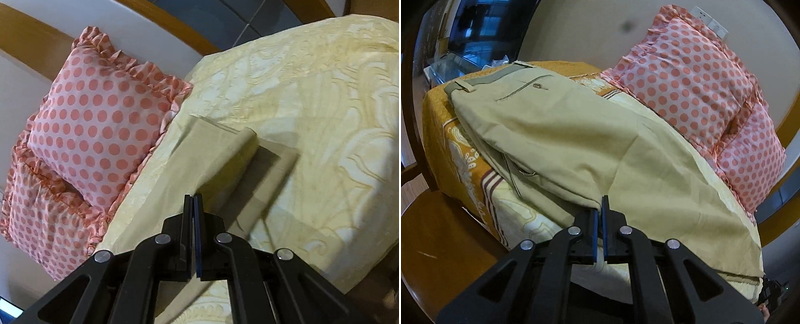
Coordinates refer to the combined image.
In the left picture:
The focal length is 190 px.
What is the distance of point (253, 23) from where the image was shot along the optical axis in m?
0.985

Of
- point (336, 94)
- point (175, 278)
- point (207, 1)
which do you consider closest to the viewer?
point (175, 278)

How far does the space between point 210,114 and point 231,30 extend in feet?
3.347

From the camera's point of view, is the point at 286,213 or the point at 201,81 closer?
the point at 286,213

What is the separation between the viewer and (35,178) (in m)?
0.495

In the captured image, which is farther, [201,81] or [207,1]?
[207,1]

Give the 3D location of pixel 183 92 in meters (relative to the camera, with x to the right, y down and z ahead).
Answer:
(-0.037, -0.162, 0.433)

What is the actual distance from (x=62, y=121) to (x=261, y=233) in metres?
0.525

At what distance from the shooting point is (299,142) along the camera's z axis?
0.405 feet

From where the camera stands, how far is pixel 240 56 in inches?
10.87

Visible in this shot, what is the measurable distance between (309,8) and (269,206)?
4.845 feet

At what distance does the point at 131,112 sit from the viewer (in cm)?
42.7

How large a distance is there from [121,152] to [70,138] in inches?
6.10

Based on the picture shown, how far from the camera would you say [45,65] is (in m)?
0.452

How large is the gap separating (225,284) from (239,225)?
1.76 inches

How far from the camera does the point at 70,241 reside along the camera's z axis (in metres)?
0.511

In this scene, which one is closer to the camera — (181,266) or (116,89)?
(181,266)

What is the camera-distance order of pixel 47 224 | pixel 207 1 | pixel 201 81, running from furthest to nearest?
pixel 207 1, pixel 47 224, pixel 201 81

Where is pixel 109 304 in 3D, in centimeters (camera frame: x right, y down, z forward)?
(-3.2, 5.3, 5.1)

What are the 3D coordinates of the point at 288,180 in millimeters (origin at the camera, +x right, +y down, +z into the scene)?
(59, 13, 120)

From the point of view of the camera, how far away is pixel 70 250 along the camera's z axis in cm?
51.2

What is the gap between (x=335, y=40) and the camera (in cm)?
11.5

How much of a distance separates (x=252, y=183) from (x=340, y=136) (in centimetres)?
7.2
